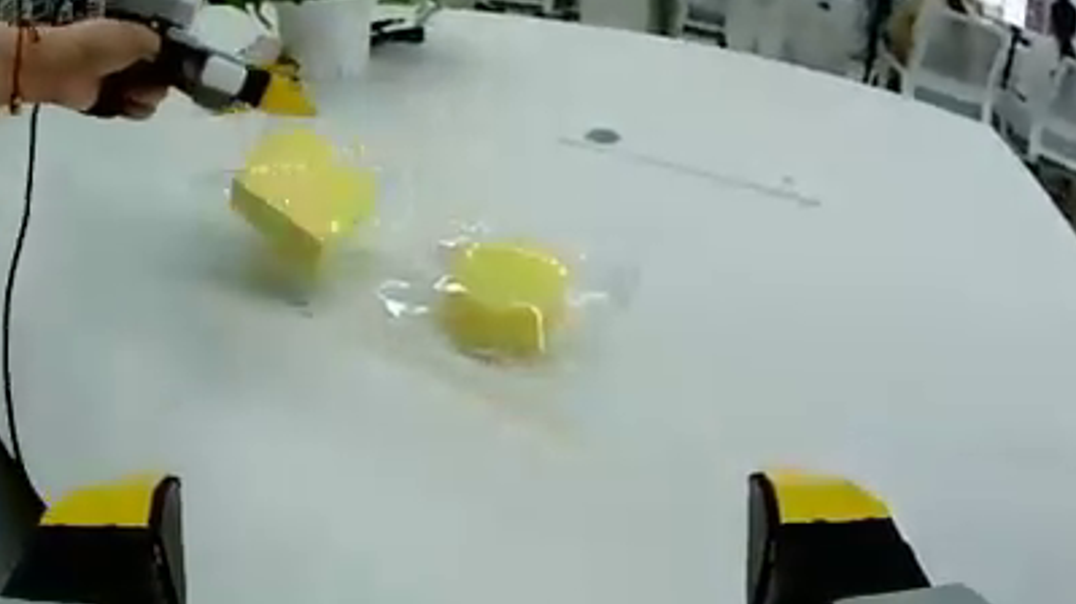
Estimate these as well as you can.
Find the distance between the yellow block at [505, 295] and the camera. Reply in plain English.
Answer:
The distance from the camera to the yellow block at [505, 295] is 33.5 centimetres.
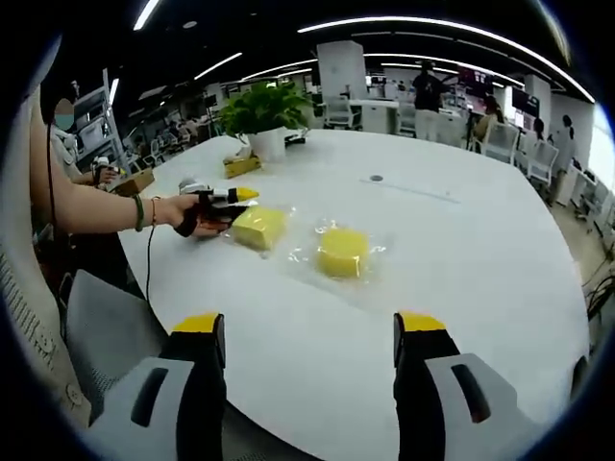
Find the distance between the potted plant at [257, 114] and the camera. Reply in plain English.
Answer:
The distance from the camera to the potted plant at [257, 114] is 61.0 centimetres.
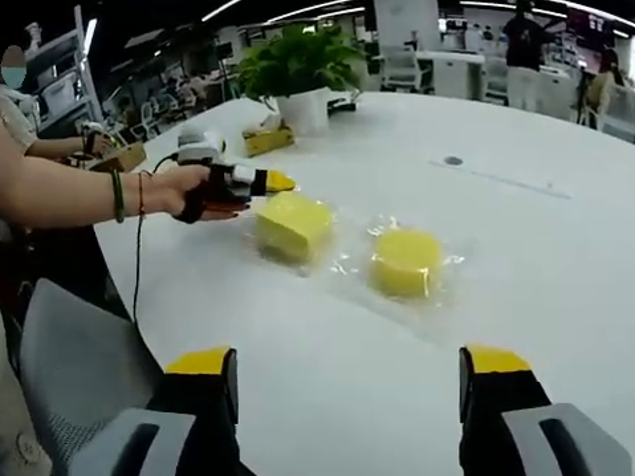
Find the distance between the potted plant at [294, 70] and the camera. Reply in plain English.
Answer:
The distance from the camera to the potted plant at [294, 70] is 62.0 centimetres.
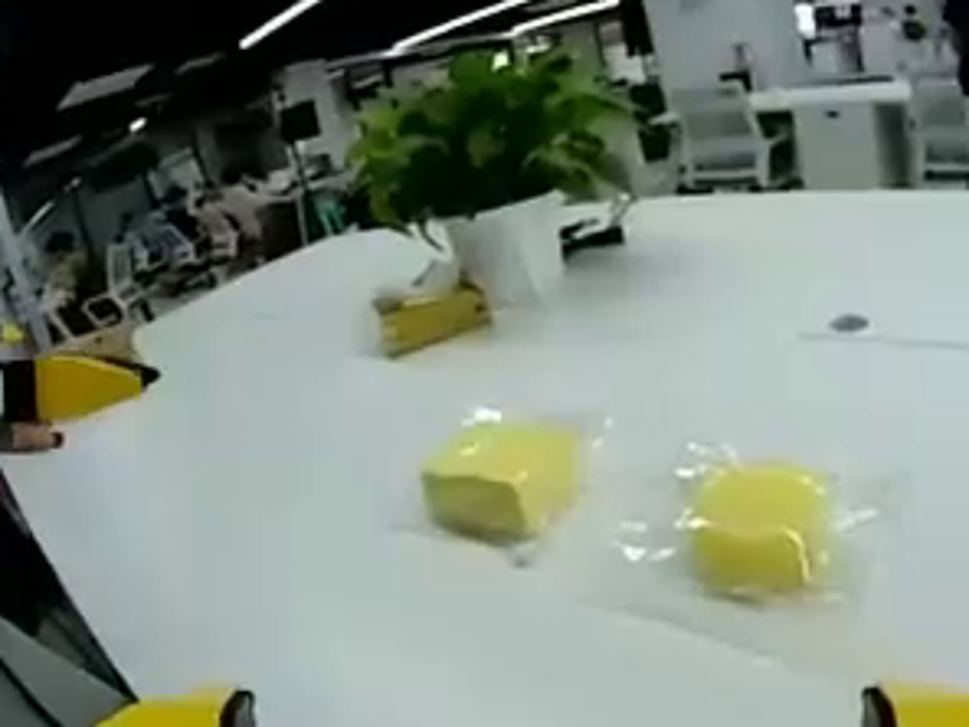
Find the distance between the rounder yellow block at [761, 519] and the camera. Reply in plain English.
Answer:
The distance from the camera to the rounder yellow block at [761, 519] is 33.5 centimetres.
